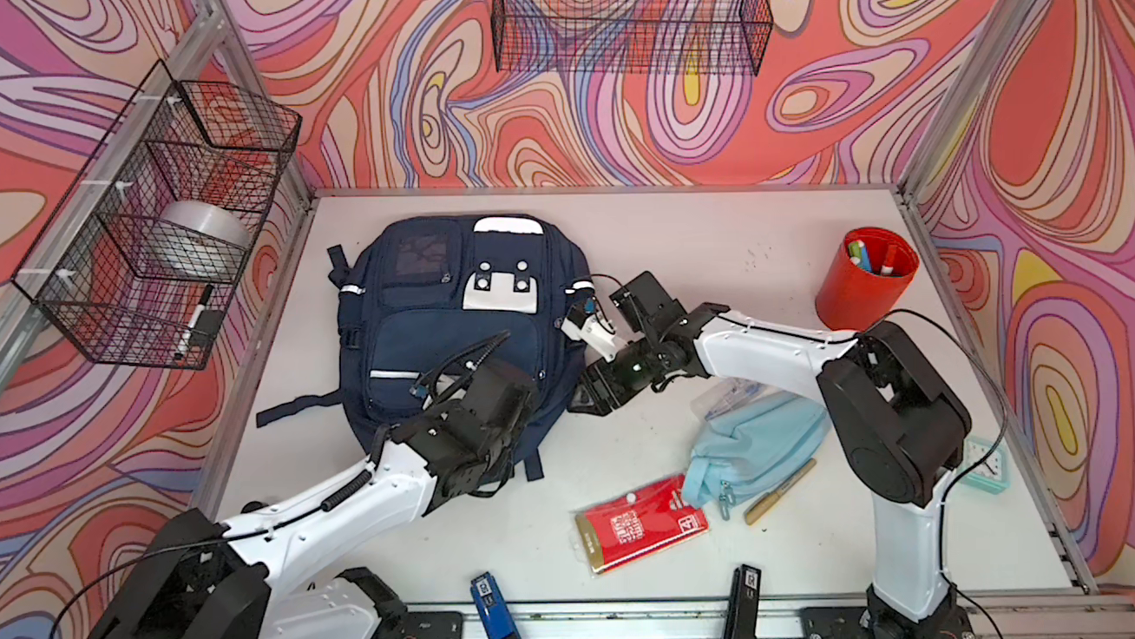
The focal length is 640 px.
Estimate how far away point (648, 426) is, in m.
0.93
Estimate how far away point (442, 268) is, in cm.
99.7
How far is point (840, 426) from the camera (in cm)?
54.4
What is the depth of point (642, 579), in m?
0.80
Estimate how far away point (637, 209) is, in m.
1.28
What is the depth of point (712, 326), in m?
0.70
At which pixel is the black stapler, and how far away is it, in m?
(740, 616), 0.744 m
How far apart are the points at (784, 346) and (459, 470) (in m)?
0.33
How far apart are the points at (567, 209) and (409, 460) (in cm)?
75.5
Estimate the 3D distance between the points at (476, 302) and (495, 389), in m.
0.32
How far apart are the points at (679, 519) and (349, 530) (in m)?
0.47
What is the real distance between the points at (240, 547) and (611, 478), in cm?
52.6
